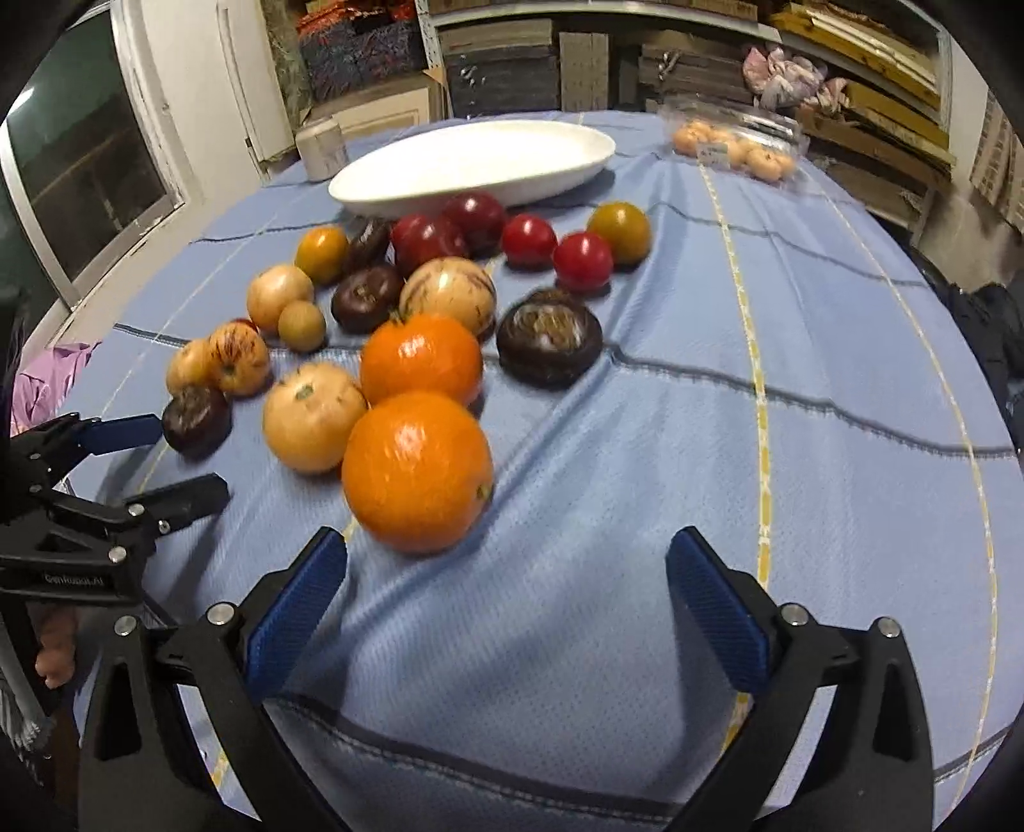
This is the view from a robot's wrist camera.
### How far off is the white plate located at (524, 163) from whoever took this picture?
It's roughly 328 mm from the lens.

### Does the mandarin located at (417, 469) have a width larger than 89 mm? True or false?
false

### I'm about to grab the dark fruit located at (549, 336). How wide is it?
42 mm or so.

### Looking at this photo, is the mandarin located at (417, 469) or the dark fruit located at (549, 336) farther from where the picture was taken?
The dark fruit is further.

